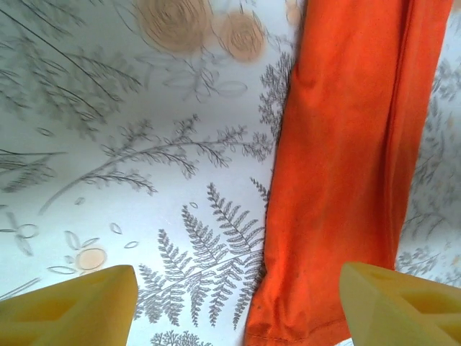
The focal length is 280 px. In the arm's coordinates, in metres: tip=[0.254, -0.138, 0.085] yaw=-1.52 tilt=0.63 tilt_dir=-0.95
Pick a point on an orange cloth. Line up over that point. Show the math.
Orange cloth: pixel (362, 77)
Going straight down, the gripper lands at: (169, 223)
Error right in the picture: about 0.148 m
Error up in the picture: about 0.089 m
Picture right, in the arm's axes = (cos(yaw), sin(yaw)) = (cos(-1.52), sin(-1.52)) = (0.051, -0.999)
Picture up, in the arm's axes = (-sin(yaw), cos(yaw)) = (0.999, 0.051)
Move = error right * picture right + error up * picture up = 0.148 * (0.051, -0.999) + 0.089 * (0.999, 0.051) = (0.096, -0.143) m
New position = tip + move = (0.254, -0.138) + (0.096, -0.143) = (0.350, -0.281) m
Distance to move = sqrt(0.096^2 + (-0.143)^2) = 0.172 m
Lined up already (within 0.02 m)? 0.172 >= 0.02, so no
